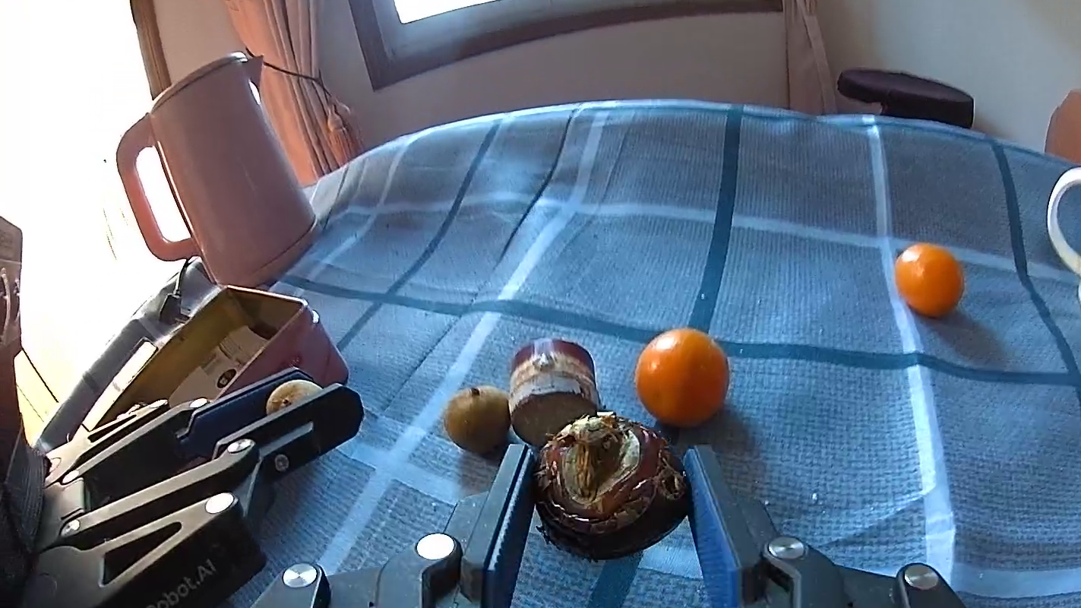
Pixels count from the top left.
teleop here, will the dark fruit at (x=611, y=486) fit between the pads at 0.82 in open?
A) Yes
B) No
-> B)
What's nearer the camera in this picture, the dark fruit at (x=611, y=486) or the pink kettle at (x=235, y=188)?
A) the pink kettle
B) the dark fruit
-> B)
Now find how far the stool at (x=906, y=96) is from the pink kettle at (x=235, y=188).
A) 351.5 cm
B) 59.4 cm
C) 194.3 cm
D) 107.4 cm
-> C)
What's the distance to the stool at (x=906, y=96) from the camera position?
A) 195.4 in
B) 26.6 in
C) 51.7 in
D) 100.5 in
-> C)
